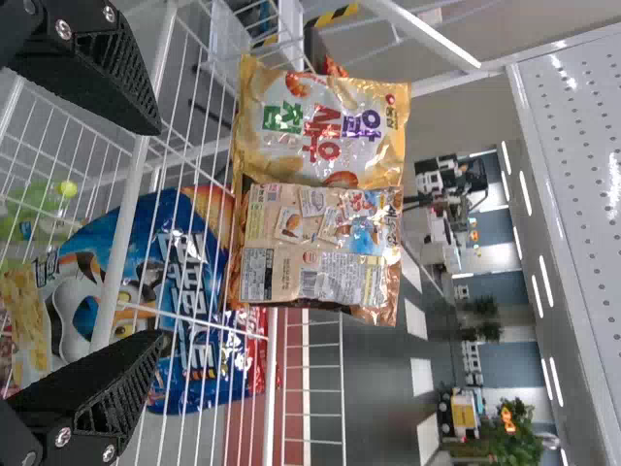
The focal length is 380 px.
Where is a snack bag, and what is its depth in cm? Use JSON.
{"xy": [322, 248], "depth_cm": 43.5}
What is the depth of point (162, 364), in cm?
43.8
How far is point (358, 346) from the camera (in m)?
3.605
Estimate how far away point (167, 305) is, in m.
0.447
